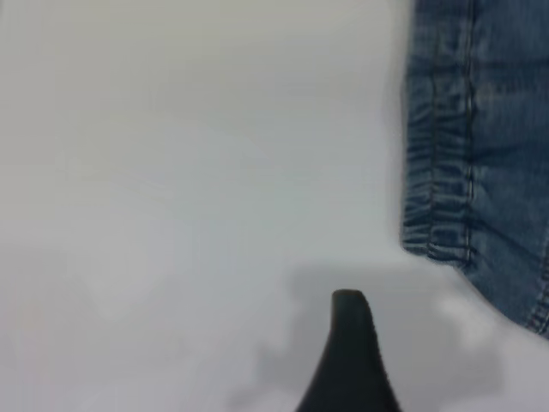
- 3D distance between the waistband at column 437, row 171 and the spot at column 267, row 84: 5.4 inches.
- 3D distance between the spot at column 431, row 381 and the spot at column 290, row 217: 5.5 inches.
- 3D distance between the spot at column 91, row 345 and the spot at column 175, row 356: 2.5 inches.
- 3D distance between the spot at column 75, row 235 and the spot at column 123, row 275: 1.9 inches.
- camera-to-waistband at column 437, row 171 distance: 13.6 inches.
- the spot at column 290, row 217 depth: 14.5 inches.
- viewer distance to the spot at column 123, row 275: 15.1 inches.
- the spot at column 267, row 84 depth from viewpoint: 15.3 inches.
